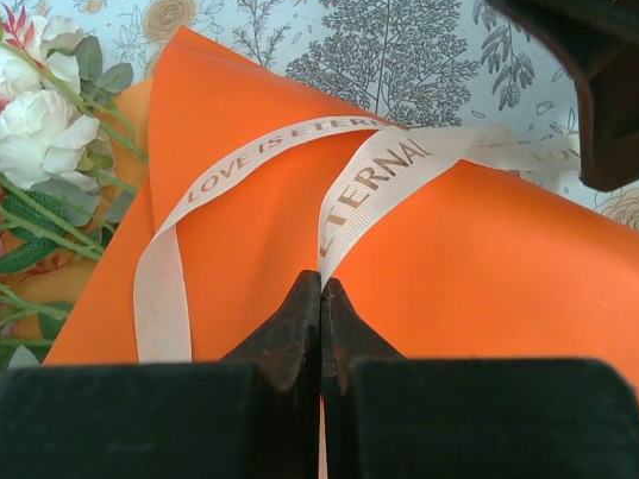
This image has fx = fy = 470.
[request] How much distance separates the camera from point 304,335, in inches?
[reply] 3.7 inches
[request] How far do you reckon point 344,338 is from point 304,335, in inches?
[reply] 0.3 inches
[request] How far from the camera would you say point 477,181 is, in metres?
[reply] 0.199 metres
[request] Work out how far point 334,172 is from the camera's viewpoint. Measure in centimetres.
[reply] 20.5 centimetres
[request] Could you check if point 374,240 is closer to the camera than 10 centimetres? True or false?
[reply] false
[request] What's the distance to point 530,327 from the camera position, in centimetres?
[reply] 18.2 centimetres
